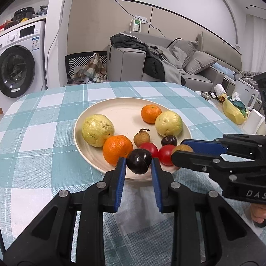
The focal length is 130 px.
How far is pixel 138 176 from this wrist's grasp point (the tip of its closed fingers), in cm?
3.6

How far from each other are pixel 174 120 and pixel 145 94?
0.207 metres

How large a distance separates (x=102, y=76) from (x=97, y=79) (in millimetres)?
126

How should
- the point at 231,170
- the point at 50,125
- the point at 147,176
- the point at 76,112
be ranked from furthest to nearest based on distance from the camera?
1. the point at 76,112
2. the point at 50,125
3. the point at 147,176
4. the point at 231,170

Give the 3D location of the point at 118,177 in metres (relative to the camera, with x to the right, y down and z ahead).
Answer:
(-0.011, 0.034, 0.091)

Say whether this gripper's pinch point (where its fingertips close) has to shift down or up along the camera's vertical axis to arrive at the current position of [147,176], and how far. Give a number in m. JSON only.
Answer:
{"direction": "down", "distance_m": 0.026}

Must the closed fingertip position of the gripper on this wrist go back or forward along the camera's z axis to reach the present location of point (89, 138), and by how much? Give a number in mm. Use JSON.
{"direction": "forward", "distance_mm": 30}

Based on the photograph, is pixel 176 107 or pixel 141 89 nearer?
pixel 176 107

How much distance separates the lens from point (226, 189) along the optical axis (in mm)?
71

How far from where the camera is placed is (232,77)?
4.754 ft

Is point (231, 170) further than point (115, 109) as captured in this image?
No

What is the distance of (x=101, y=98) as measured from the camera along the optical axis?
0.318 meters

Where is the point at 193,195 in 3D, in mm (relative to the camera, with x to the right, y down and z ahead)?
(41, 43, 71)

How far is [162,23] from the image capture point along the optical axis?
1174mm

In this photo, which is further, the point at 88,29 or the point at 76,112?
the point at 88,29

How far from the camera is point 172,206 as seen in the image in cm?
6.7

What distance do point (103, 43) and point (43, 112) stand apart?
1432 millimetres

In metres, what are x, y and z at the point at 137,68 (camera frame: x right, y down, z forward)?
(0.028, -0.494, 0.868)

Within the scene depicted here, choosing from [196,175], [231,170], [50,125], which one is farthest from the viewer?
[50,125]

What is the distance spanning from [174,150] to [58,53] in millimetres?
1180

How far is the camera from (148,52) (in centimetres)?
84.7

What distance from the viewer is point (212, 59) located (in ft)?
3.617

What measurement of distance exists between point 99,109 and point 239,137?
0.254 m

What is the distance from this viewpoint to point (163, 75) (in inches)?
36.98

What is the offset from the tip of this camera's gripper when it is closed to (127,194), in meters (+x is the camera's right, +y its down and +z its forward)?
(-0.013, 0.047, 0.012)

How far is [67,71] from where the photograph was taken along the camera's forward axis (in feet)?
4.049

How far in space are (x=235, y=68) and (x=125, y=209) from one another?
11.138 ft
